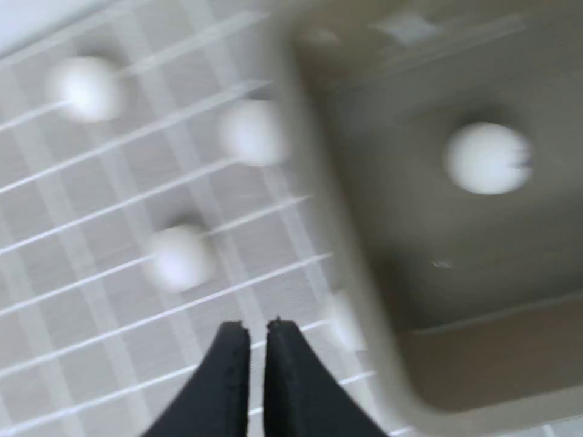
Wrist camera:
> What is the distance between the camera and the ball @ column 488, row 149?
That's 0.314 meters.
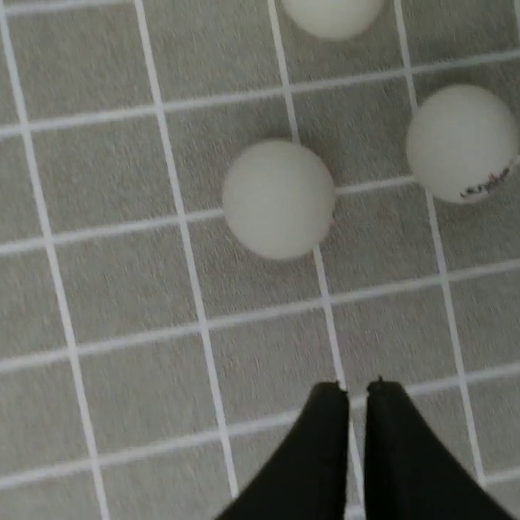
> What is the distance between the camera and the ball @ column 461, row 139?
That's 0.221 meters.
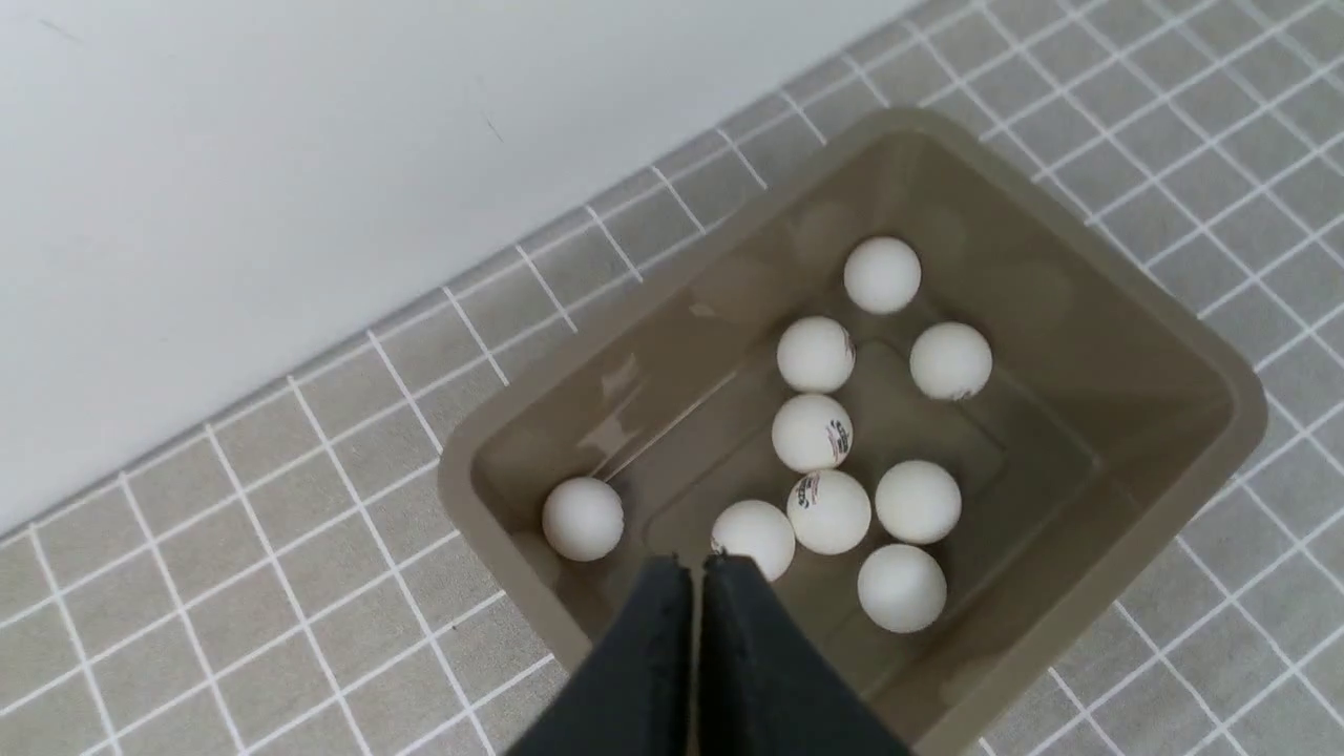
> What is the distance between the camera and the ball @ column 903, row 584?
That's 0.426 meters.
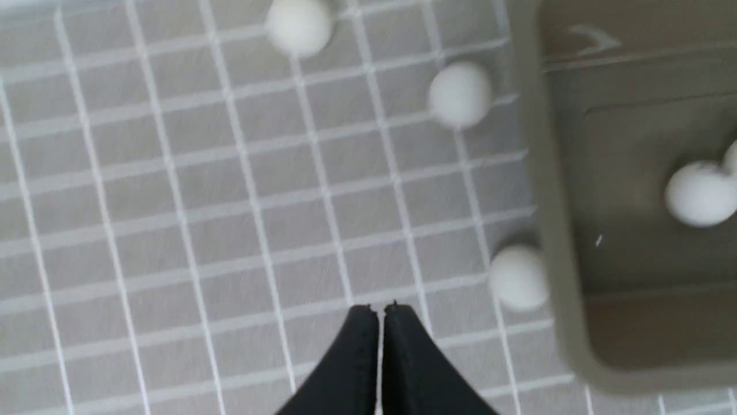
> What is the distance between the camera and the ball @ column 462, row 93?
That's 0.311 meters.
